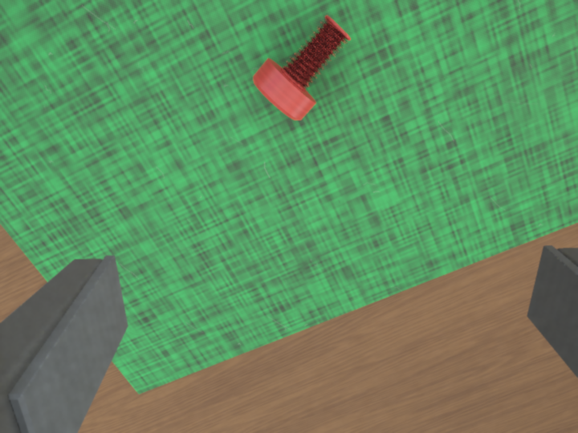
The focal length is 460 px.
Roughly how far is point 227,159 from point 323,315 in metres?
0.145

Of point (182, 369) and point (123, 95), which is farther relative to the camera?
point (182, 369)

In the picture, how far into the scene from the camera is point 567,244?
345 mm

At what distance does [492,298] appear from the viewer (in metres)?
0.363

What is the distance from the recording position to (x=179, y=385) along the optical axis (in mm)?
393

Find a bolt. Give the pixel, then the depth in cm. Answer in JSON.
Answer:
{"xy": [299, 72], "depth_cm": 26.2}

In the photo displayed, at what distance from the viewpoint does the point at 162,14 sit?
273mm

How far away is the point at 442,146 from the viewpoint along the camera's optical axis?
0.310m

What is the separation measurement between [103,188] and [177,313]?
0.112 m

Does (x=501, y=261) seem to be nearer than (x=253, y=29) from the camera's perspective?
No

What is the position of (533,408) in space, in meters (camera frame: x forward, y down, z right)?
(0.413, 0.171, 0.218)

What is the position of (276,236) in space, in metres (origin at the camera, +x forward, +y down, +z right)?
(0.335, 0.015, -0.009)

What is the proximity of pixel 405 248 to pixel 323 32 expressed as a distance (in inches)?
6.51

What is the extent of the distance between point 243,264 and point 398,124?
14.8cm

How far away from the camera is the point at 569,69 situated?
0.291m

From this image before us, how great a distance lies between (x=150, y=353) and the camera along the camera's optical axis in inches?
14.82

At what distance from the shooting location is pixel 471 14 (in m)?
0.277

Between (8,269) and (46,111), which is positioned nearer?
(46,111)
